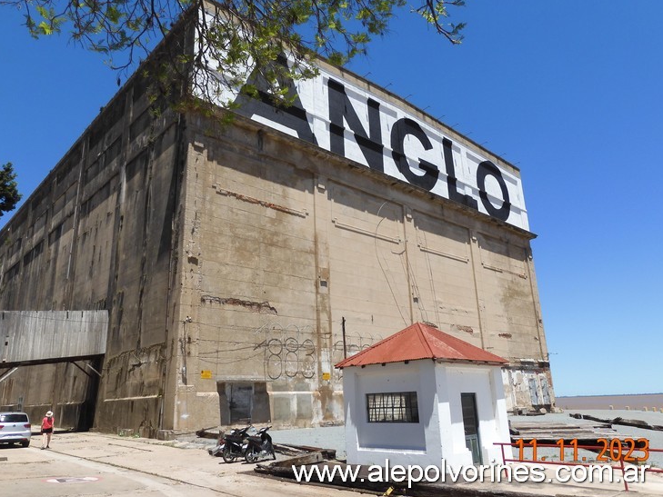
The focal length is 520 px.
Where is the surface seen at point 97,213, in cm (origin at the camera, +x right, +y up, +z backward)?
(-1620, 240, -3550)

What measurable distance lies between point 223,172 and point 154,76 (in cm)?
1725

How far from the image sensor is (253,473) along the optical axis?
1372 centimetres

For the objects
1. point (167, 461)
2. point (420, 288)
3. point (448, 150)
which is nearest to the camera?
point (167, 461)

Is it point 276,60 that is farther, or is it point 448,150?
point 448,150

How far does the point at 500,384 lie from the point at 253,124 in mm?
20140

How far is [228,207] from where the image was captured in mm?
26516

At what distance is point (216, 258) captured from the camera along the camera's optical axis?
25.3 meters

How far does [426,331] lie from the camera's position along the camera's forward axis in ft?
41.7

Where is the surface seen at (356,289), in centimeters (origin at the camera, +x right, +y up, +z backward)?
(149, -247, -3127)

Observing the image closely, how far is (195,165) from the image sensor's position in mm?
25629

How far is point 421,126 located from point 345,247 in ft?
46.0

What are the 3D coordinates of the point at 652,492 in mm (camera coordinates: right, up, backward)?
(5738, -4355, -9348)

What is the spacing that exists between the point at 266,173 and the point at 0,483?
19.7 m

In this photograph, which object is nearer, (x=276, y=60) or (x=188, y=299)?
(x=276, y=60)

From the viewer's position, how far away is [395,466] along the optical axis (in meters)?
11.7

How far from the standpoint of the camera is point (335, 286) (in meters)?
30.1

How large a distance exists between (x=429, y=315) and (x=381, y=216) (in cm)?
761

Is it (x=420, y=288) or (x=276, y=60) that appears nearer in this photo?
(x=276, y=60)

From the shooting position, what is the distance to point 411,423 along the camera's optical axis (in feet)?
38.4

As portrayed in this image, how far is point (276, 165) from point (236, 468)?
60.1 ft

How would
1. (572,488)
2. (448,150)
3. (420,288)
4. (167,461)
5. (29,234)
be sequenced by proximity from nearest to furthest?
(572,488) < (167,461) < (420,288) < (448,150) < (29,234)

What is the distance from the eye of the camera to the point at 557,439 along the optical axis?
54.5 feet
